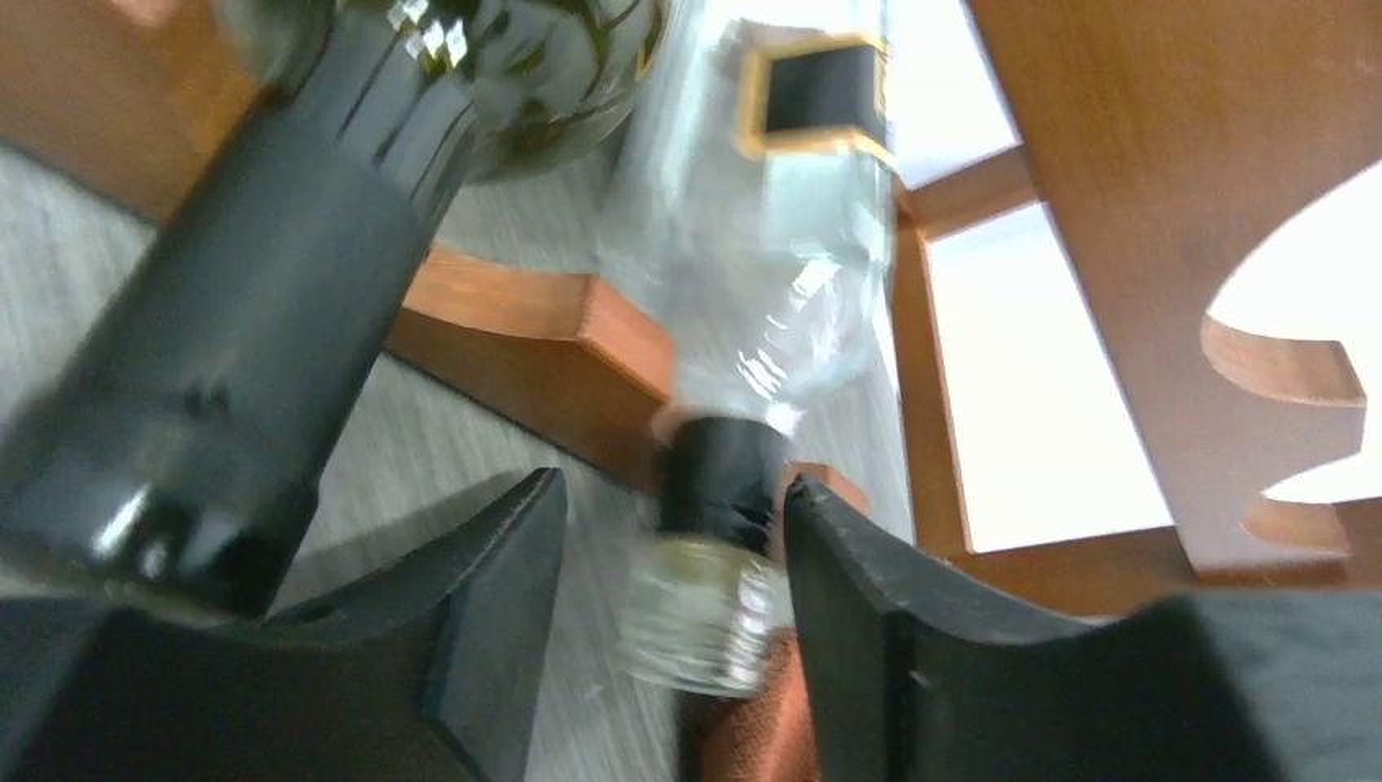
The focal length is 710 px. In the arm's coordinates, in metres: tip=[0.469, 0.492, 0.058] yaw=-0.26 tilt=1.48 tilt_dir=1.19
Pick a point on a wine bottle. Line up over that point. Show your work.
Wine bottle: pixel (755, 183)
Going straight down, the gripper lands at: (668, 485)
Gap right in the picture ~ -0.005 m (measured parallel to the ground, though from here the point appears right of the landing spot)
Gap up in the picture ~ 0.067 m
Picture right, in the arm's axes = (cos(yaw), sin(yaw)) = (cos(-0.26), sin(-0.26)) = (0.966, -0.257)
Picture up, in the arm's axes = (-sin(yaw), cos(yaw)) = (0.257, 0.966)
Move = gap right * picture right + gap up * picture up = -0.005 * (0.966, -0.257) + 0.067 * (0.257, 0.966) = (0.012, 0.066) m
Goal = tip + move = (0.469, 0.492) + (0.012, 0.066) = (0.481, 0.558) m
Distance to move = sqrt(0.012**2 + 0.066**2) = 0.067 m
Lined up before the move (within 0.02 m)? 0.067 >= 0.02, so no
